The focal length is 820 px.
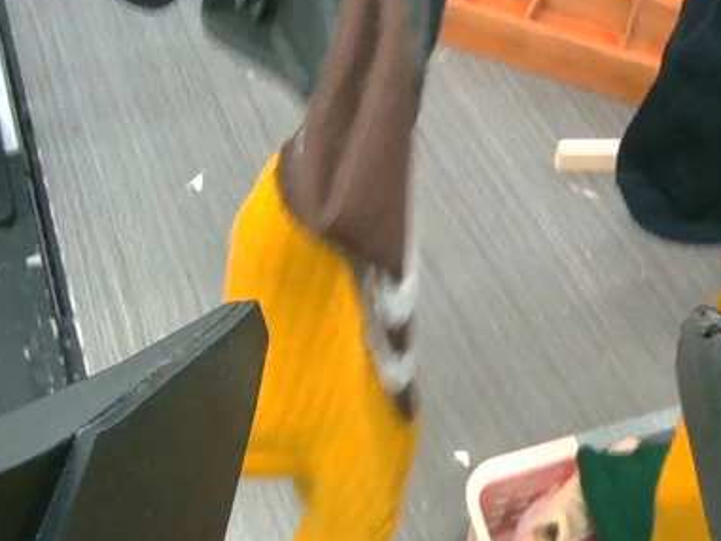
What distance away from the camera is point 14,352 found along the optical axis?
538mm

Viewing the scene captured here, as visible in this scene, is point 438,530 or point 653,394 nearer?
point 438,530

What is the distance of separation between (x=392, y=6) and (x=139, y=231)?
1.629ft

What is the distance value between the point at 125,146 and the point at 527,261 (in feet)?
1.024

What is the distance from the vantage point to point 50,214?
0.604 meters

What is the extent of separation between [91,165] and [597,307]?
381 millimetres

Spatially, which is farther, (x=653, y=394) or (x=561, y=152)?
(x=561, y=152)

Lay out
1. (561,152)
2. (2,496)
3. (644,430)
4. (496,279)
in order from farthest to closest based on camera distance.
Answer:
(561,152), (496,279), (644,430), (2,496)

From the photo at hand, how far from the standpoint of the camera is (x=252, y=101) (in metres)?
0.672

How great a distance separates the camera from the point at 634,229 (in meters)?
0.602

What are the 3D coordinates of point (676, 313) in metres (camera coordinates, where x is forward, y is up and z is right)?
(0.559, -0.031, 0.225)

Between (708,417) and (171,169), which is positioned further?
(171,169)

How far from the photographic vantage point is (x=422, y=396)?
0.524 meters

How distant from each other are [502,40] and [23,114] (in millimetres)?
388

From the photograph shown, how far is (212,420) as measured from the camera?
0.129 metres

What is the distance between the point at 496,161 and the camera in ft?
2.095

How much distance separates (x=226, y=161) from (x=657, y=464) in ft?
1.285

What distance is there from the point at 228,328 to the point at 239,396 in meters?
0.013

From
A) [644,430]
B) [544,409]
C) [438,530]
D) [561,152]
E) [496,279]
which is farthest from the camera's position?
[561,152]

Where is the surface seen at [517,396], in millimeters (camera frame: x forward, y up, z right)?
(523, -81, 103)

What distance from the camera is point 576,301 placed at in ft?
1.850

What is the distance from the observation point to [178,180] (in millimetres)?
621

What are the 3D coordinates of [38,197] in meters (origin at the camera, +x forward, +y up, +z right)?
(0.614, 0.053, -0.223)
